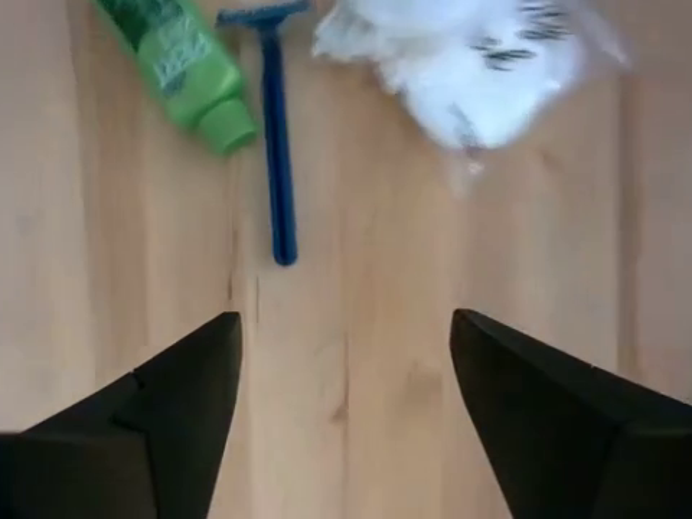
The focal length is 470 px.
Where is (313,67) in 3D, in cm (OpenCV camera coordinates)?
(-1.5, -8.8, 21.3)

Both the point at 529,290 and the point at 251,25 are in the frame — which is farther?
the point at 529,290

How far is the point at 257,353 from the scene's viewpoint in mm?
215

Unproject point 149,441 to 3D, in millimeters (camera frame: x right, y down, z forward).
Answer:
(-25, 24, 59)

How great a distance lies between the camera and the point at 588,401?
0.230 ft

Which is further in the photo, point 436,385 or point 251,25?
point 436,385

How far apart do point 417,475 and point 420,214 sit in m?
0.12

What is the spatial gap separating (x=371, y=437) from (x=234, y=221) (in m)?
0.12

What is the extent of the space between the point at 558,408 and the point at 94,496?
0.218 ft

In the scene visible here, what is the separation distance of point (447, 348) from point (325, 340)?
5.8 centimetres

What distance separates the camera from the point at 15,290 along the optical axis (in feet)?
0.66

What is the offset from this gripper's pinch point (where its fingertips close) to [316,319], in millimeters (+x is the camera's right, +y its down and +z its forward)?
(-16, 10, 108)

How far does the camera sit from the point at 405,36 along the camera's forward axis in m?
0.17

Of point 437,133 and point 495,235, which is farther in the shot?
point 495,235

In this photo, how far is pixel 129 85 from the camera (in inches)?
8.03

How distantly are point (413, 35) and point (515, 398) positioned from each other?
13.4cm

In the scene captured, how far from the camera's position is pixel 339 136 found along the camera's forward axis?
21.6 cm

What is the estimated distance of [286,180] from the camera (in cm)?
20.8

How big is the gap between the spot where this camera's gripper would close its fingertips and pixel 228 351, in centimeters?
3.2

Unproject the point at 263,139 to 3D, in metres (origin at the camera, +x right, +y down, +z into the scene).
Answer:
(-0.038, -0.055, 0.212)

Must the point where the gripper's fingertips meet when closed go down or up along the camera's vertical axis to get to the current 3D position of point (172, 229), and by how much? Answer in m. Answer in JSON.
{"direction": "up", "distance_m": 0.031}

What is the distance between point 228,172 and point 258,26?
6.6 centimetres

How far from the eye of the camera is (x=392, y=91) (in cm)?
20.9

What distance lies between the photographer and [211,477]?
0.277ft

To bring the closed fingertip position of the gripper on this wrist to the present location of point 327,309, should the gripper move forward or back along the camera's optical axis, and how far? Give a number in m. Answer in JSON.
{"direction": "forward", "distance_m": 0.108}
